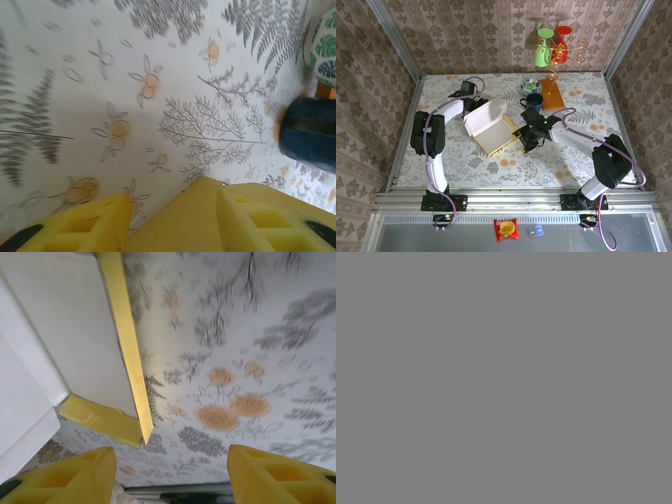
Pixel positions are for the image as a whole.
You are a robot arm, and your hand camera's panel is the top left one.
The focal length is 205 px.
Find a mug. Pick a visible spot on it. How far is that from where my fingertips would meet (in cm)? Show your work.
Where the fingertips would meet: at (174, 201), depth ≈ 9.4 cm
Mug: at (310, 134), depth ≈ 22.4 cm
Ahead = object depth - fingertip depth = 22.4 - 9.4 = 13.0 cm
Right of the fingertips ≈ 15.3 cm
Down from the fingertips ≈ -2.6 cm
Total distance = √(ahead² + right² + down²) = √(13.0² + 15.3² + (-2.6)²) = 20.2 cm
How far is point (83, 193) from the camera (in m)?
0.125
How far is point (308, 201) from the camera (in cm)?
38.6
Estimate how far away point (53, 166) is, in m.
0.112
